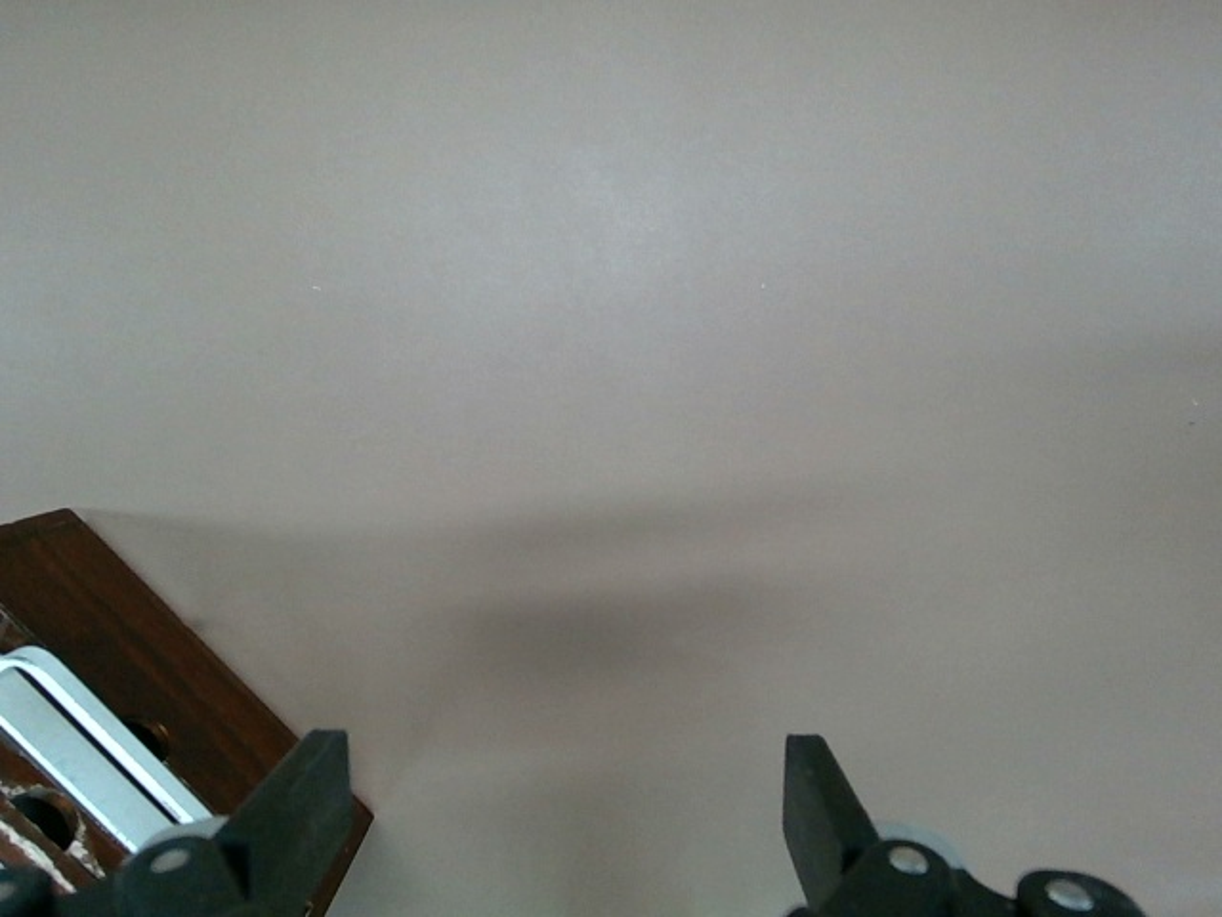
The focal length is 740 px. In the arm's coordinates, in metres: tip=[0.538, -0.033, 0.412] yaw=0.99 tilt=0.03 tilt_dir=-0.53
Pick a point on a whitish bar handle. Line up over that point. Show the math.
Whitish bar handle: at (77, 736)
Spot straight below the gripper: (596, 431)
Offset right in the picture: about -0.311 m
Offset up in the picture: about -0.156 m
Picture right, in the arm's axes = (cos(yaw), sin(yaw)) = (cos(0.99), sin(0.99)) = (0.549, 0.836)
Picture up, in the arm's axes = (-sin(yaw), cos(yaw)) = (-0.836, 0.549)
Move = offset right * picture right + offset up * picture up = -0.311 * (0.549, 0.836) + (-0.156) * (-0.836, 0.549) = (-0.040, -0.346) m
Target = tip + move = (0.538, -0.033) + (-0.040, -0.346) = (0.498, -0.379) m
Length of the move = sqrt((-0.040)^2 + (-0.346)^2) = 0.348 m
Lined up before the move (within 0.02 m)? 0.348 >= 0.02, so no
